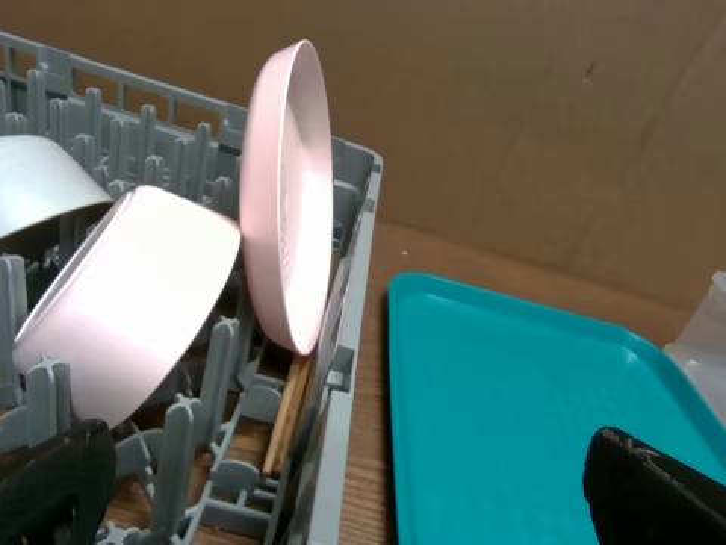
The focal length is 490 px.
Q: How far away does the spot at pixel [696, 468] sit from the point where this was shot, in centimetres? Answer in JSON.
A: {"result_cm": 38.9}
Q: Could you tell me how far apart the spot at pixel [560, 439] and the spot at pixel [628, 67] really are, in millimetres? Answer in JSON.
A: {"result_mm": 409}
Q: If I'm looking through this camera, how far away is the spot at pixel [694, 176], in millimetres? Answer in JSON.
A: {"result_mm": 593}
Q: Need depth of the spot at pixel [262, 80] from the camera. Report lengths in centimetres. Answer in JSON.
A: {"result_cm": 22.7}
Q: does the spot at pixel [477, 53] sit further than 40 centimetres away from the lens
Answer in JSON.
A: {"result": true}
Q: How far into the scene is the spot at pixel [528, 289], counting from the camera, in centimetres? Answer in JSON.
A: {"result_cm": 57.9}
